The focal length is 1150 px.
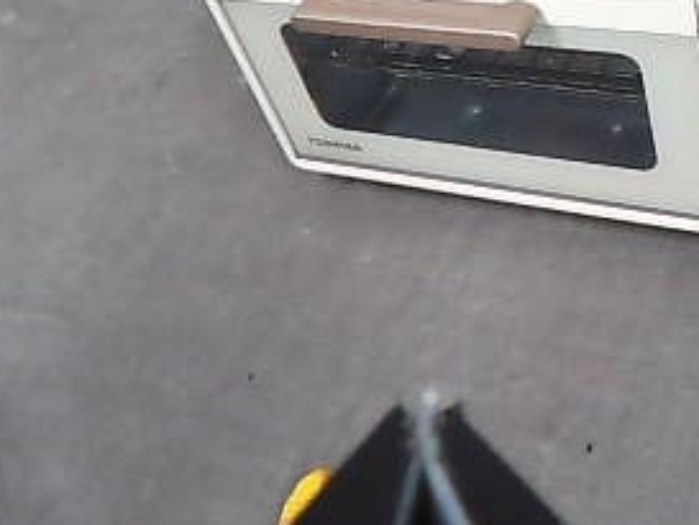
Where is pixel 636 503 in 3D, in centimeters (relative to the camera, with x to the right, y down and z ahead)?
(14.5, 12.2, 58.3)

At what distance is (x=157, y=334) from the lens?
0.75 m

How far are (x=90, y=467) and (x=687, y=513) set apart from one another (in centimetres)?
34.7

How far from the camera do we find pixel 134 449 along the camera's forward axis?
27.64 inches

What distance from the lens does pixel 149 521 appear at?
2.189 ft

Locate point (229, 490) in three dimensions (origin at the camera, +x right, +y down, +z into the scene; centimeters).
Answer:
(-6.7, 12.8, 66.4)

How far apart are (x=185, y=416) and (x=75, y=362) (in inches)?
3.88

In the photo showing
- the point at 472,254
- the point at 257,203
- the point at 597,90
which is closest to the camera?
the point at 597,90

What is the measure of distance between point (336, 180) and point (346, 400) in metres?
0.18

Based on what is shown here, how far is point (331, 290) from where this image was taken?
733 millimetres

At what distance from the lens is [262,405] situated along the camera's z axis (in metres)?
0.69

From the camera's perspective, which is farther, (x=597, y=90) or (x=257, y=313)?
(x=257, y=313)

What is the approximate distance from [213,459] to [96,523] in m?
0.07

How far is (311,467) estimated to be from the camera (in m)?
0.66

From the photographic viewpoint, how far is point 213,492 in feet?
2.18

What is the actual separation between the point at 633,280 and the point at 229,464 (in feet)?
0.84

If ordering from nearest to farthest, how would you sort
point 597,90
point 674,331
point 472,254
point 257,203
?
point 597,90 < point 674,331 < point 472,254 < point 257,203

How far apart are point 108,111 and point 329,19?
0.36 metres

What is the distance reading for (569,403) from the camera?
63.1 cm

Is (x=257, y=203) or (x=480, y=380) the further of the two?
(x=257, y=203)

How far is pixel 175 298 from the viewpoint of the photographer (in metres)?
0.77

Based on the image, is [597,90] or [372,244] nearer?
[597,90]

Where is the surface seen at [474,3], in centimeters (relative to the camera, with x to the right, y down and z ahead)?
(6.3, -13.1, 57.3)
